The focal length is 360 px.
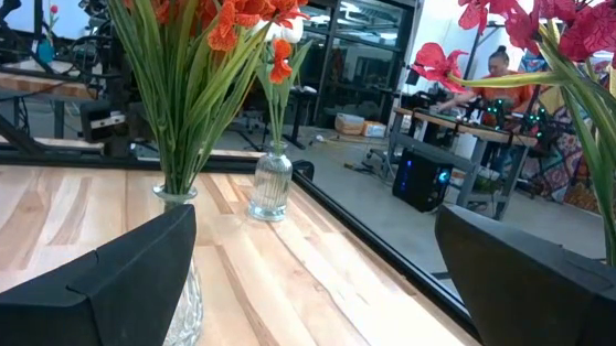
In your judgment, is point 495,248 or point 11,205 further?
point 11,205

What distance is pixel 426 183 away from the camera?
3.269 m

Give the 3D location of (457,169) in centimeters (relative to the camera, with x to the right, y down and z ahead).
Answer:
(136.2, -3.9, 333.4)

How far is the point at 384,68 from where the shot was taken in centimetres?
501.9

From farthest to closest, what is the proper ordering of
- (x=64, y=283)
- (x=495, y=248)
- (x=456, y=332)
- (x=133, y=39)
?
(x=456, y=332) > (x=133, y=39) > (x=495, y=248) > (x=64, y=283)

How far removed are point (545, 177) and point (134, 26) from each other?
5.222 m

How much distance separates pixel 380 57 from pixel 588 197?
299.2 cm

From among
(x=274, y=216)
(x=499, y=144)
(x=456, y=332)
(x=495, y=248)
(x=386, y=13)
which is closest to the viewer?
(x=495, y=248)

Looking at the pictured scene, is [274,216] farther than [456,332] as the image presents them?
Yes

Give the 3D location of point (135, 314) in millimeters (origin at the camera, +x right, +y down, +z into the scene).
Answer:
(-35, 29, 72)

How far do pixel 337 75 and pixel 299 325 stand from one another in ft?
16.035

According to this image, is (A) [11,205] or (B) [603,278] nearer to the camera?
(B) [603,278]

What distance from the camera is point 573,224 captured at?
3724 millimetres

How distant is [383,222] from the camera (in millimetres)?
2799

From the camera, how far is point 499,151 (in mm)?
3367

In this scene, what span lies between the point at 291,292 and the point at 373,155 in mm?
4153

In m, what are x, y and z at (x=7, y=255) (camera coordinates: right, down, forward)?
(-0.315, 0.086, 0.359)

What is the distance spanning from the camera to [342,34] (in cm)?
488.8

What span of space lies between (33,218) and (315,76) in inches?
188.71

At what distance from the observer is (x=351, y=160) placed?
14.062 feet

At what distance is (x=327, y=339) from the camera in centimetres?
35.6

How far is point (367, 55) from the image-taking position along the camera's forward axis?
4.977 metres

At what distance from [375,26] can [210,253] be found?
502.6 cm
